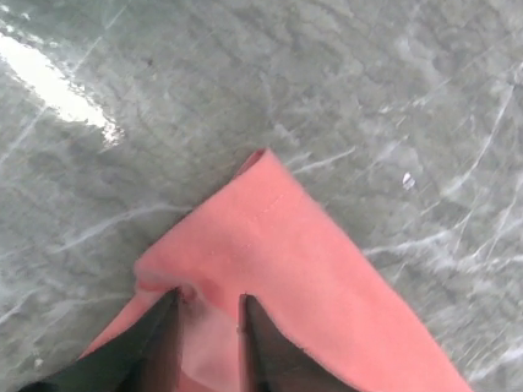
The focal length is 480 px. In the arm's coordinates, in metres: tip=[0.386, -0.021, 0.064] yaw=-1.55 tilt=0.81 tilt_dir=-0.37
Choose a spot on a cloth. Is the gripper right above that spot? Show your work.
Cloth: pixel (260, 238)
Spot straight below the gripper: (173, 275)
Error right in the picture ~ 0.034 m
Error up in the picture ~ 0.014 m
Picture right, in the arm's axes = (cos(yaw), sin(yaw)) = (cos(-1.55), sin(-1.55)) = (0.021, -1.000)
Picture up, in the arm's axes = (-sin(yaw), cos(yaw)) = (1.000, 0.021)
Move = error right * picture right + error up * picture up = 0.034 * (0.021, -1.000) + 0.014 * (1.000, 0.021) = (0.015, -0.034) m
Goal = tip + move = (0.386, -0.021) + (0.015, -0.034) = (0.401, -0.055) m
Length of the move = sqrt(0.015**2 + (-0.034)**2) = 0.037 m
Lined up (within 0.02 m)? 0.037 >= 0.02, so no
